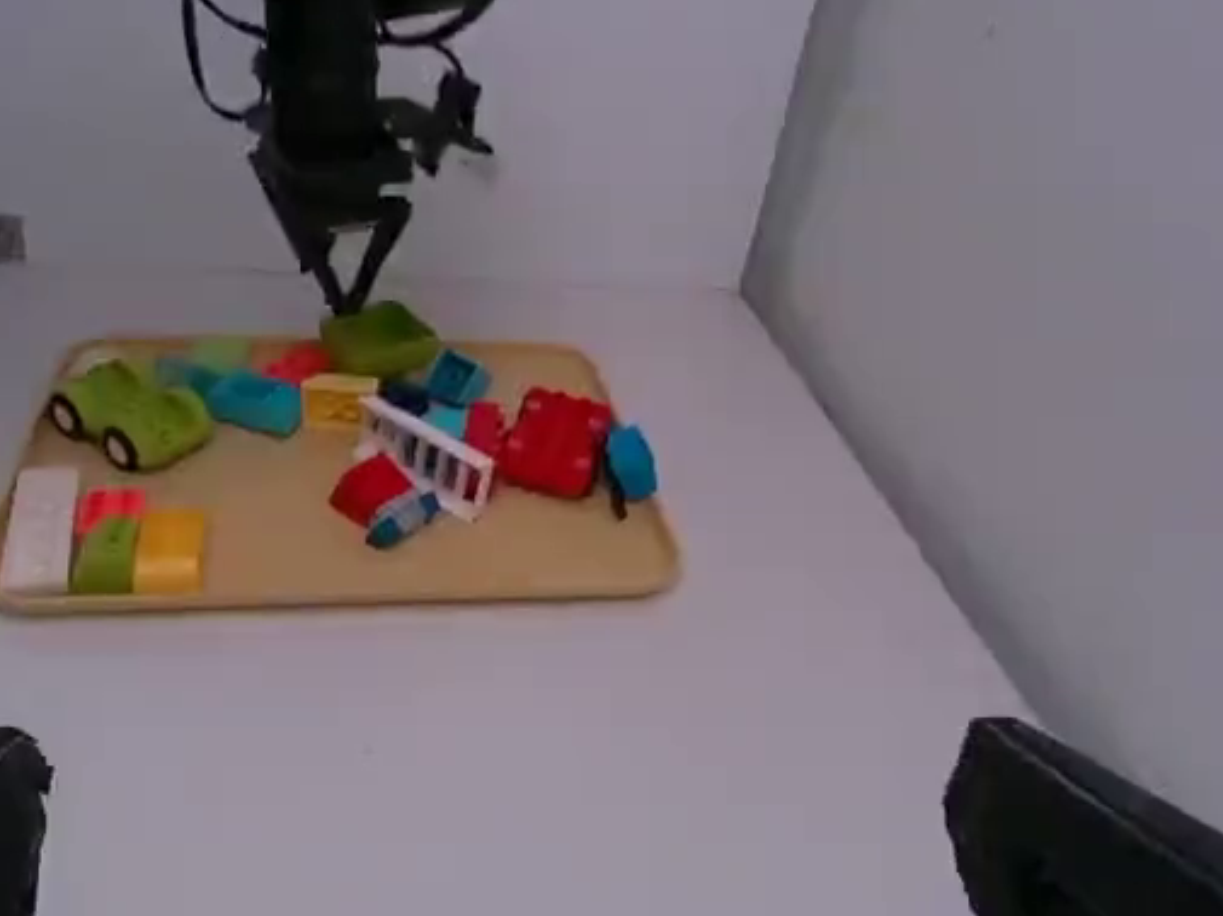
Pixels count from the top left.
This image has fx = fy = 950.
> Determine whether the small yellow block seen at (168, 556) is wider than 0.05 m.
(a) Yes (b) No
b
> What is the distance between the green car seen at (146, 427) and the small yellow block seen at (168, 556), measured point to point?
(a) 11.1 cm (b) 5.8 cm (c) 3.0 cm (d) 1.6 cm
a
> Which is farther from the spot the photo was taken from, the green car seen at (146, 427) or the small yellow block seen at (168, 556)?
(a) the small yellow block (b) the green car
b
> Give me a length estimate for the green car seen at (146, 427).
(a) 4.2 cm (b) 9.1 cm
b
